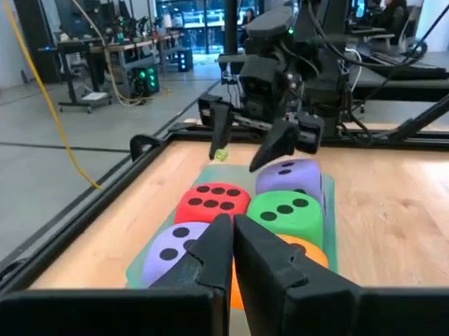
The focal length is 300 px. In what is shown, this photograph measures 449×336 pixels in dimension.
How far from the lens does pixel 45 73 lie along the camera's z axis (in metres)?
4.909

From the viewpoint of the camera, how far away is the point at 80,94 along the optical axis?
14.540 feet

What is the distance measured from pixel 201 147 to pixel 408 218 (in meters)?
0.435

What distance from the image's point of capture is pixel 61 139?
318.4 centimetres

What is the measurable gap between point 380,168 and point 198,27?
5.304 meters

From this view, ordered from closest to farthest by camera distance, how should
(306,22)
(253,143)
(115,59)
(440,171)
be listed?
(306,22)
(440,171)
(253,143)
(115,59)

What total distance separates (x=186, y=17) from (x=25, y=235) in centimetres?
456.9

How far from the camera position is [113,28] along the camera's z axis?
4099 mm

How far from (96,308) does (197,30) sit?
578.2 cm

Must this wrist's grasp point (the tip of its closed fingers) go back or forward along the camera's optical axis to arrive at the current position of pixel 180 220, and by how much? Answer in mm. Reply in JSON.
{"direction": "forward", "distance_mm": 227}

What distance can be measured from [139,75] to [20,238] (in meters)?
3.222

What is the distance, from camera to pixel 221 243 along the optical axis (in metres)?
0.080

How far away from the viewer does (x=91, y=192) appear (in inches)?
84.84

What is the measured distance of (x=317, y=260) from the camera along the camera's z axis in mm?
264

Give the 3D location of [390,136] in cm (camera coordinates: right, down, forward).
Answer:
(35.4, -6.7, 67.2)

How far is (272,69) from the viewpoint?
1.285ft

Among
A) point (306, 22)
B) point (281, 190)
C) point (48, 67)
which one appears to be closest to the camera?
point (281, 190)

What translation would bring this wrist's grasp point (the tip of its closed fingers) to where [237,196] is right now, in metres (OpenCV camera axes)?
(0.013, 0.014, 0.251)

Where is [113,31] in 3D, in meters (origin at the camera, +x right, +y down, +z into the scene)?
(-1.553, -1.900, 4.092)

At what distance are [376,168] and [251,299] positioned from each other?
0.584 m

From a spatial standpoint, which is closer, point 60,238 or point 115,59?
point 60,238

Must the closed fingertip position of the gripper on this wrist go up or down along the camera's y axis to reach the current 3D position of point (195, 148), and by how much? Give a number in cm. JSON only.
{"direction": "up", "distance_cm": 6.8}

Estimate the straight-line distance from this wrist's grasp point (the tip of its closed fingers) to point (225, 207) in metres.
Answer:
0.233

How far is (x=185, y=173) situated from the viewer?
59.9 cm

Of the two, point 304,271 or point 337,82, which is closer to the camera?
point 304,271

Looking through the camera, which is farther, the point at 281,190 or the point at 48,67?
the point at 48,67

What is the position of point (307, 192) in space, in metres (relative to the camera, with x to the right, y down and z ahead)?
(0.097, 0.030, 0.367)
